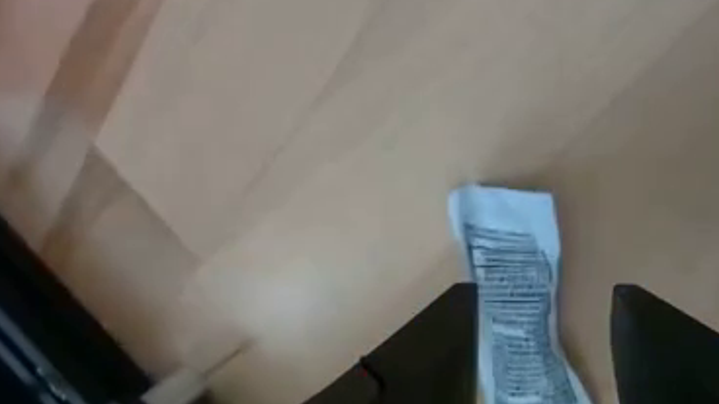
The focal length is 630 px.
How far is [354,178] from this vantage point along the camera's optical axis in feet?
0.544

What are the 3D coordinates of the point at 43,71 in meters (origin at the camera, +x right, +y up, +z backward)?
(-0.100, 0.042, -0.223)

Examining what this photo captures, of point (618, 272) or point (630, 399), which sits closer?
point (630, 399)

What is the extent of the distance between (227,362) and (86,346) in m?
0.060

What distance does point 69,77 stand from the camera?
0.218 meters

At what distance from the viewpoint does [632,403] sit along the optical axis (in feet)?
0.280

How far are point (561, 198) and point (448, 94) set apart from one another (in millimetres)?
34

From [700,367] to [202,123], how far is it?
0.508ft

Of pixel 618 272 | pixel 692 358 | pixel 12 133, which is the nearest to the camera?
pixel 692 358

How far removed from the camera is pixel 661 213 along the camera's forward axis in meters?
0.123

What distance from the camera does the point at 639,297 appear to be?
91 mm

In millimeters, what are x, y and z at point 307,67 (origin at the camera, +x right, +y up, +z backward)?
(-12, 33, -160)

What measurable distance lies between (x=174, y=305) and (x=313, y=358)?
0.056 m

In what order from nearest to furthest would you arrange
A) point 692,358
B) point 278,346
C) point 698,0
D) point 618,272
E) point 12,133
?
point 692,358
point 698,0
point 618,272
point 278,346
point 12,133

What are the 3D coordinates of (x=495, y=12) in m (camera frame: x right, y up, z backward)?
(0.028, 0.039, -0.129)

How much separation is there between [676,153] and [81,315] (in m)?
0.219

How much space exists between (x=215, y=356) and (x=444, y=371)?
0.539ft

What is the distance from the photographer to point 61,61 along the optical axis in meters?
0.217

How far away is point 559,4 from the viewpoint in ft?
0.396

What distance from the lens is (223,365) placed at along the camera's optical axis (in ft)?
0.745

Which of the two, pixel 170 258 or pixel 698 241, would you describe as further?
pixel 170 258

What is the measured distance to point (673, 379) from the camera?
7.2cm

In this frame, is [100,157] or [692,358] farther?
[100,157]
